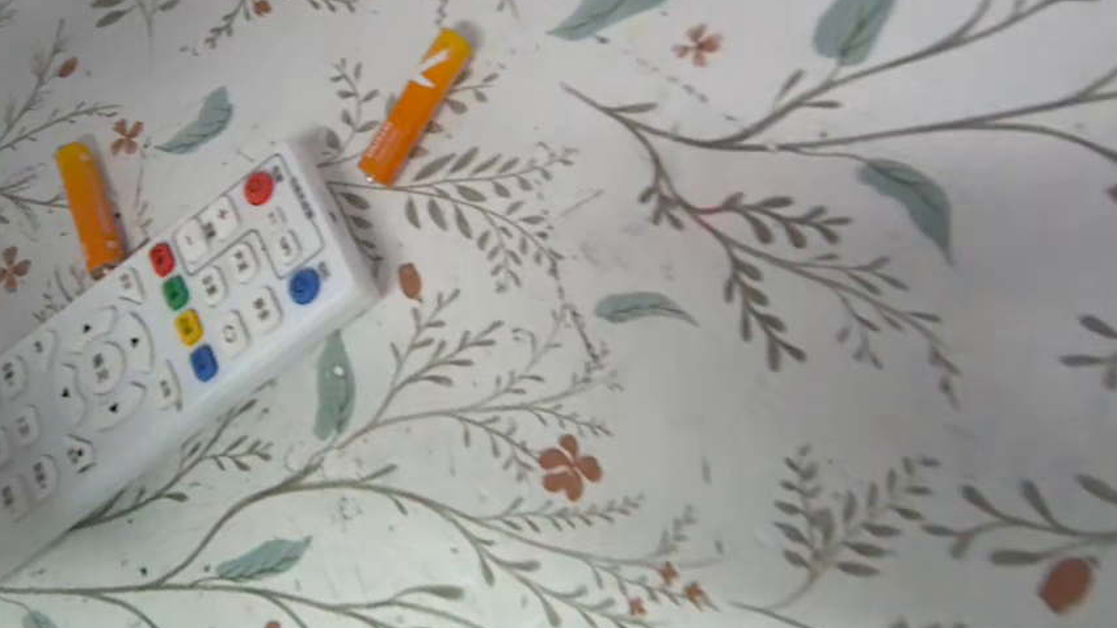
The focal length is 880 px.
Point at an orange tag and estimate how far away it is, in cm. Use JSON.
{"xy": [450, 51], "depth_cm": 23.5}
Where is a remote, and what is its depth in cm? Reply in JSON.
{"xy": [249, 281], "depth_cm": 23.0}
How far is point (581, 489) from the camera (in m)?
0.20
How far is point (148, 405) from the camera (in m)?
0.23
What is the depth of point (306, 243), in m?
0.23
